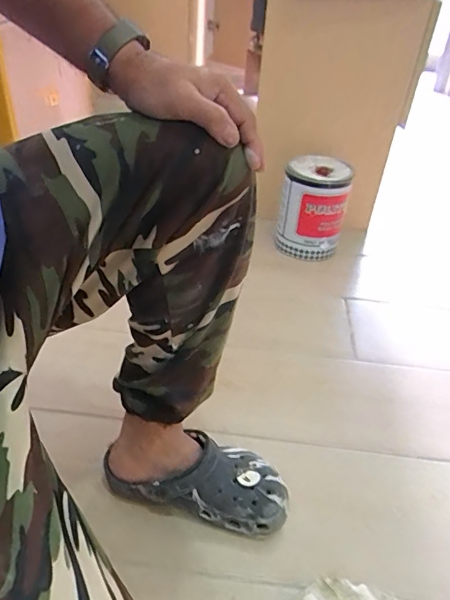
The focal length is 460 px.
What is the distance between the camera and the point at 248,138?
0.398m

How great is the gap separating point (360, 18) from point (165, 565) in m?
1.059

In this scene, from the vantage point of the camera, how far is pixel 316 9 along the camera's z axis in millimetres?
1035

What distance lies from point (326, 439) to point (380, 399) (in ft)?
0.460

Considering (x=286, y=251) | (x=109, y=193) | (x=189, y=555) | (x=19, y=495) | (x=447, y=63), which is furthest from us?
(x=447, y=63)

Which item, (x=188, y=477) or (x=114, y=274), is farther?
(x=188, y=477)

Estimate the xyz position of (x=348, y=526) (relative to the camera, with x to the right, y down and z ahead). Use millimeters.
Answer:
(160, 293, 590)

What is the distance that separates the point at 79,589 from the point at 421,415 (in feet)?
2.051

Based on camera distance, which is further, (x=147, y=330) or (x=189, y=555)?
(x=189, y=555)

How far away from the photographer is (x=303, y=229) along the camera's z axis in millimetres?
1011

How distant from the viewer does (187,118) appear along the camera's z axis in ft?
1.212

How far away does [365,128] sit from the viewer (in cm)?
106.3

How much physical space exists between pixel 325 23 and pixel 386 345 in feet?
2.410

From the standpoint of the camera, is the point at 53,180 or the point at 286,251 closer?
the point at 53,180

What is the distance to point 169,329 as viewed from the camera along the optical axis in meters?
0.467

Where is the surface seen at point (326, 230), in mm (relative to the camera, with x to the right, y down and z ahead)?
(226, -156, 1015)

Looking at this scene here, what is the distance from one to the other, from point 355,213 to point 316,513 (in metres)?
0.760

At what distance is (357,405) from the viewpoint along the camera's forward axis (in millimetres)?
758

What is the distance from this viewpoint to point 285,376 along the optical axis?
809mm

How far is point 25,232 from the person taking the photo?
38.8 cm

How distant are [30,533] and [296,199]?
0.845 m

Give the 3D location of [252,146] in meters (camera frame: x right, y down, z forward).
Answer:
(0.024, -0.133, 0.397)

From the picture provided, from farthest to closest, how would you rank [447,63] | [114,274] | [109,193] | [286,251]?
[447,63] → [286,251] → [114,274] → [109,193]
